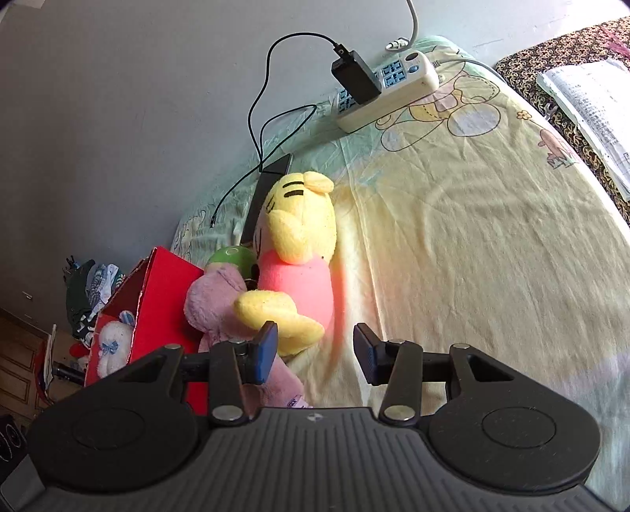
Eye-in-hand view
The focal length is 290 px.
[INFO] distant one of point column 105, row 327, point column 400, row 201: point column 105, row 327
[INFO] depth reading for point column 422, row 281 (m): 0.235
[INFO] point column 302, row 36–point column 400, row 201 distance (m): 0.390
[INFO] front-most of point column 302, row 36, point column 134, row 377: point column 134, row 377
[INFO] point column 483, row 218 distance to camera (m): 0.220
